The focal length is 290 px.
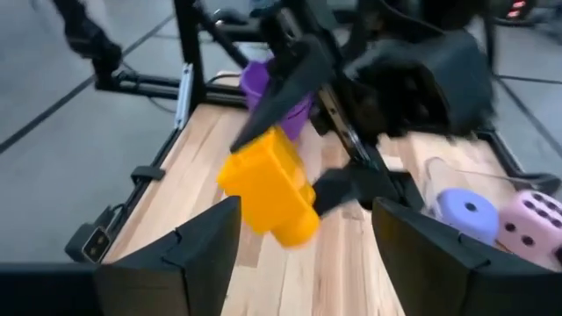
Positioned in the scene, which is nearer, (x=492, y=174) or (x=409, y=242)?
(x=409, y=242)

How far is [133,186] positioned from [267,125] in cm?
46.3

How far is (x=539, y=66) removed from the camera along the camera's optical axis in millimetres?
3149

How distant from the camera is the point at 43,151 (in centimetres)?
175.9

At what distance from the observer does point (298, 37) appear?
0.191 metres

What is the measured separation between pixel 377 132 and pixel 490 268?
15.8 centimetres

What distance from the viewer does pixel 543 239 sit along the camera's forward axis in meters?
0.430

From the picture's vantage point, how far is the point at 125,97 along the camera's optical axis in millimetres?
2226

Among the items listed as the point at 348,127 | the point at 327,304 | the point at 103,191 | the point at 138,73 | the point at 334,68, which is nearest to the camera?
the point at 334,68

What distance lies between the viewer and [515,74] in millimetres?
2976

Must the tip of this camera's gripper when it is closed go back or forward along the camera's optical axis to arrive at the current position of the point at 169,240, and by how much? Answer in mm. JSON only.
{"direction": "back", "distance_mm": 39}

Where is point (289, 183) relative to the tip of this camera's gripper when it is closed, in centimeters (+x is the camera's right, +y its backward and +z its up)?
(-0.7, -2.6, 0.7)

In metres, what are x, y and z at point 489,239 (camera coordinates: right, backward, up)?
(0.303, -0.414, -0.116)

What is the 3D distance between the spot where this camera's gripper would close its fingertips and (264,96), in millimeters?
107

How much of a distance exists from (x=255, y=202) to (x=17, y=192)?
1989 mm

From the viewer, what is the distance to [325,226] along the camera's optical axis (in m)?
0.497

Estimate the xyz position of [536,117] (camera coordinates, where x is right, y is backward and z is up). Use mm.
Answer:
(2177, -2423, 365)

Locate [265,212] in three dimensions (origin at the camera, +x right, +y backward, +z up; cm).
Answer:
(-0.8, -14.1, -2.6)

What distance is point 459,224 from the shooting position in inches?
16.47

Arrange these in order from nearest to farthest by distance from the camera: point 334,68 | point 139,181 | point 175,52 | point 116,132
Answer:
point 334,68 < point 139,181 < point 116,132 < point 175,52

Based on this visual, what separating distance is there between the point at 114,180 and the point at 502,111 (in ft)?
9.973

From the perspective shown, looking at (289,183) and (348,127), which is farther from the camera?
(348,127)

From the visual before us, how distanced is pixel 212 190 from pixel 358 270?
289mm

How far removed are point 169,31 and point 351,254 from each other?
345.0 centimetres

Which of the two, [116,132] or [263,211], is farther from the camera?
[116,132]

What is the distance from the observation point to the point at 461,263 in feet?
0.200

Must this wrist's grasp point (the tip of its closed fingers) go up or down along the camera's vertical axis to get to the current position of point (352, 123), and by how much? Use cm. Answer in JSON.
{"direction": "up", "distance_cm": 4.5}
